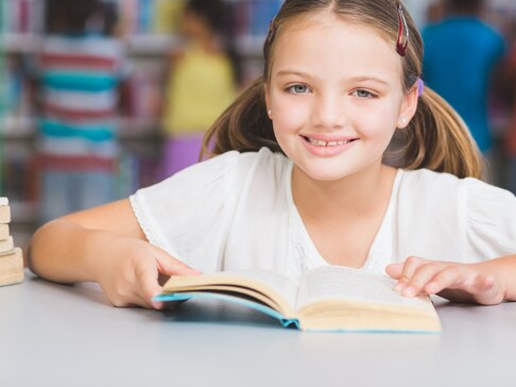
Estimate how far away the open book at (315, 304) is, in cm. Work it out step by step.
Opposite edges: (154, 298), (431, 300)
True span ≈ 19.8 cm
Span in pixels = sqrt((431 - 154)^2 + (300 - 298)^2) = 277 px
Focal length ≈ 1710 px
Depth = focal length * true span / span in pixels = 1710 * 19.8 / 277 = 122.2 cm
